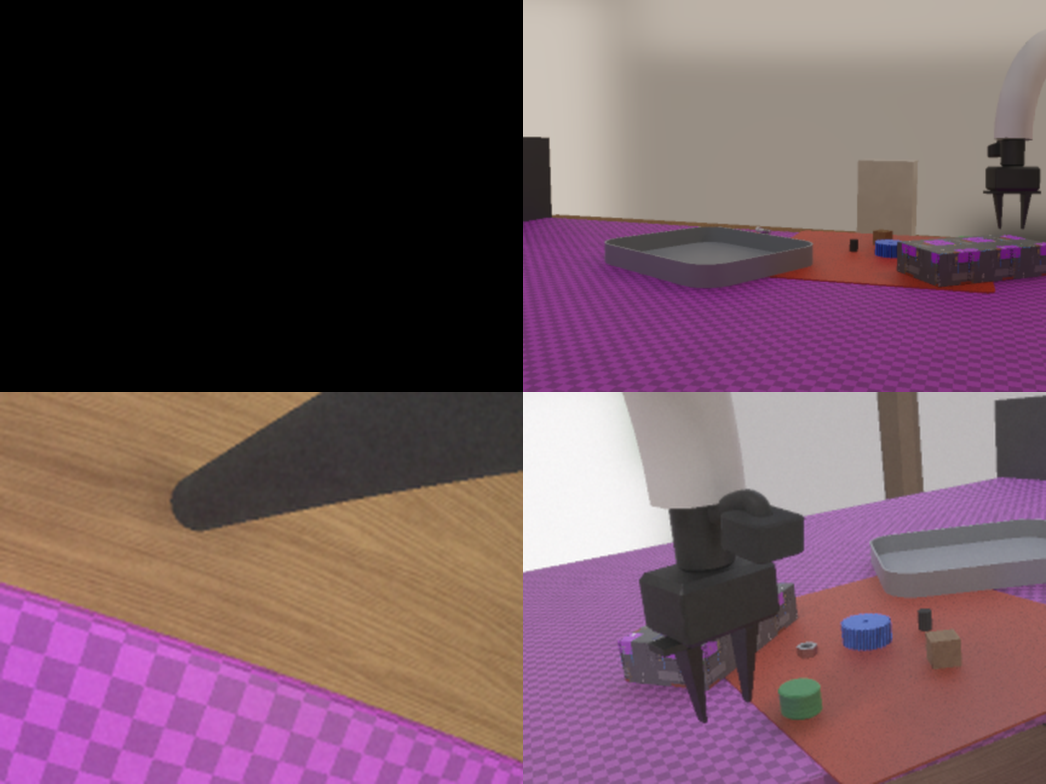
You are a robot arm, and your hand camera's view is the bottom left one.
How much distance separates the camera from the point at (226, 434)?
88.7 cm.

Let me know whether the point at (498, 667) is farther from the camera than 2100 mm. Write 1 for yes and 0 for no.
0

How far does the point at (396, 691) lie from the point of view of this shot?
102.7 cm.

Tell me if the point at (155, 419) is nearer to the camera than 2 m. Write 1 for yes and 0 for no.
1

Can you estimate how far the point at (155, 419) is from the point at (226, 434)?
11.6 cm.

